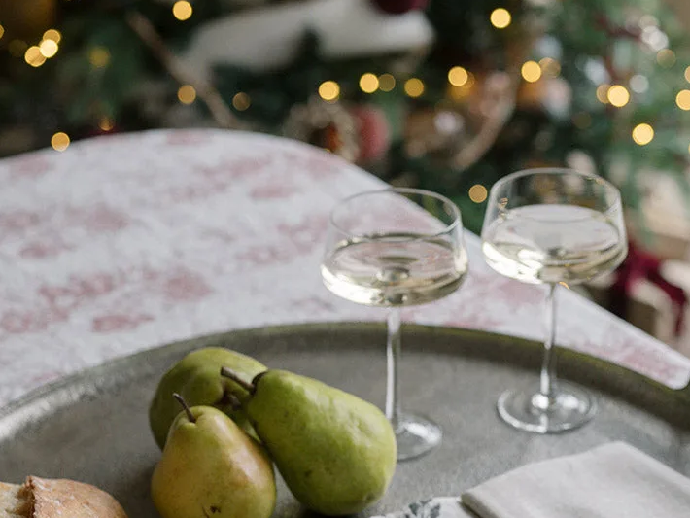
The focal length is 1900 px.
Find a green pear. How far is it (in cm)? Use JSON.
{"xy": [321, 439], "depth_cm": 106.1}
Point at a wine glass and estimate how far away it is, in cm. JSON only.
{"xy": [396, 276], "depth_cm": 113.8}
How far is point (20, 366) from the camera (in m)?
1.275
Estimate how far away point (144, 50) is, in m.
2.109
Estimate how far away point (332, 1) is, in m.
2.134
